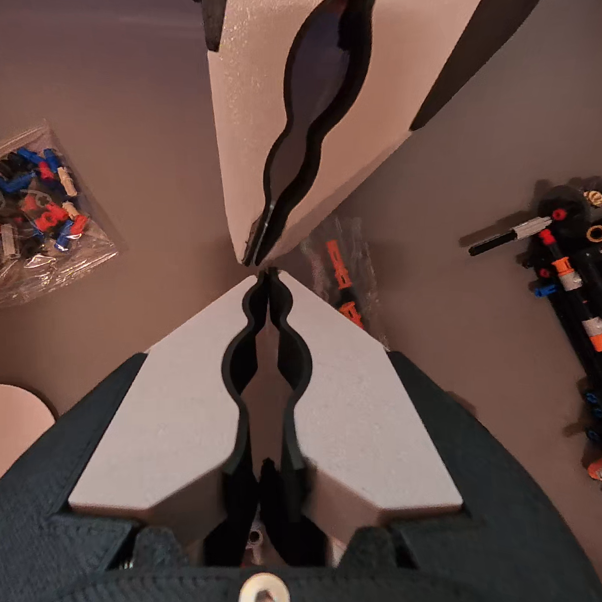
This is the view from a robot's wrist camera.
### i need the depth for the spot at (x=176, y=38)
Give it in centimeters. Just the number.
22.9

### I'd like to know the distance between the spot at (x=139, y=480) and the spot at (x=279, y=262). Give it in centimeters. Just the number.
15.8

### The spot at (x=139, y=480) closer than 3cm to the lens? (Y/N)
N

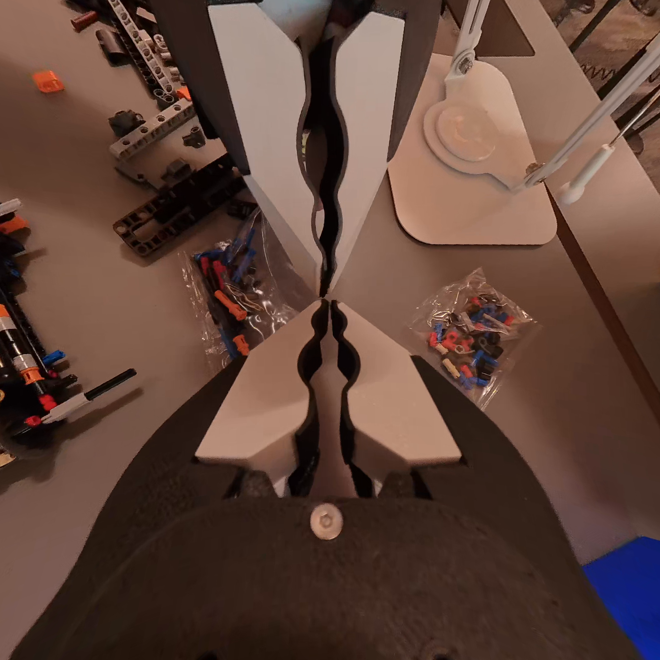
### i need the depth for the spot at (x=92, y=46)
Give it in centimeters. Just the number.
21.8

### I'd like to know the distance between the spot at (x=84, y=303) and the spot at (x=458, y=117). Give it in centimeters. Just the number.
34.9

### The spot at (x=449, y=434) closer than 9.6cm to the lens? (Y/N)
Y

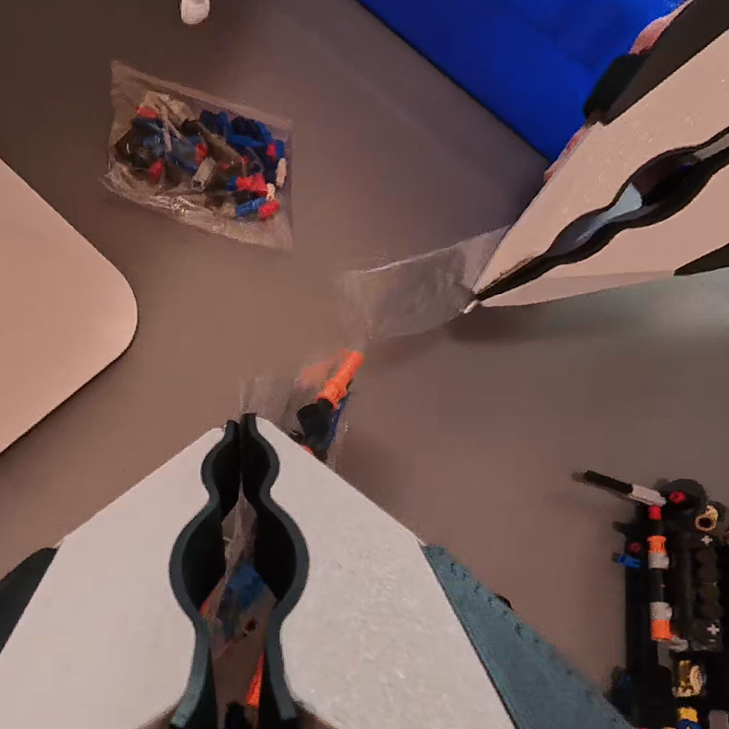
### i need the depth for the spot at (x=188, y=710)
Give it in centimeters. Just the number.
6.1

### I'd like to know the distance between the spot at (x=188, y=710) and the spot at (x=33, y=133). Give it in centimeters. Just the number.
29.1

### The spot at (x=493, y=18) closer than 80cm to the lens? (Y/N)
Y

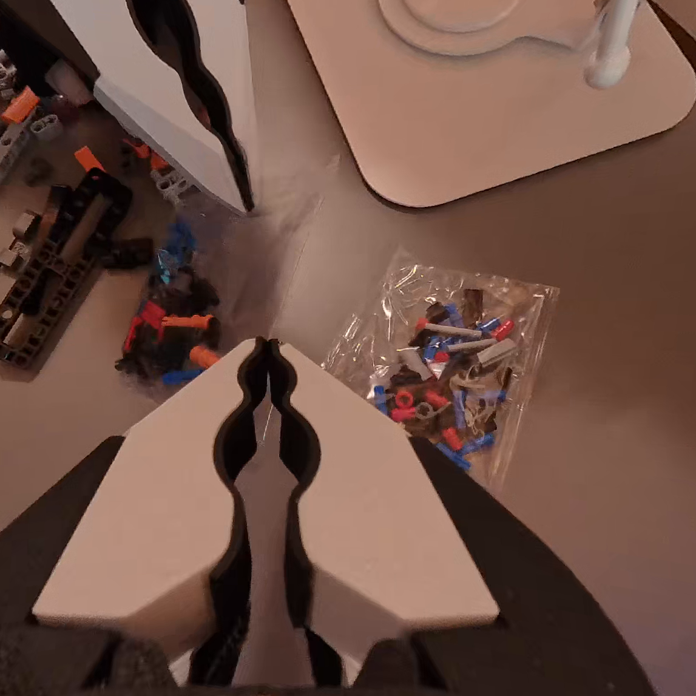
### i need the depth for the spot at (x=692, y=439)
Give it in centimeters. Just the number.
22.5

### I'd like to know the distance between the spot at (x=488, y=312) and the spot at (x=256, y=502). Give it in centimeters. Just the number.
13.4

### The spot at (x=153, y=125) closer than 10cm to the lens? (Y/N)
N

